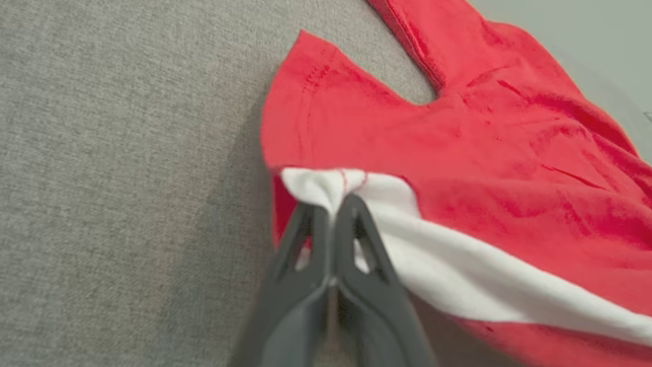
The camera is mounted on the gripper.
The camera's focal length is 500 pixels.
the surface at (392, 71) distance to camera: 265 mm
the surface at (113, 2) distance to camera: 179 mm
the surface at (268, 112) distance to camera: 174 mm
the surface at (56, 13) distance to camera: 163 mm
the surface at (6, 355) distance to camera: 115 mm
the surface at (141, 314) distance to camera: 136 mm
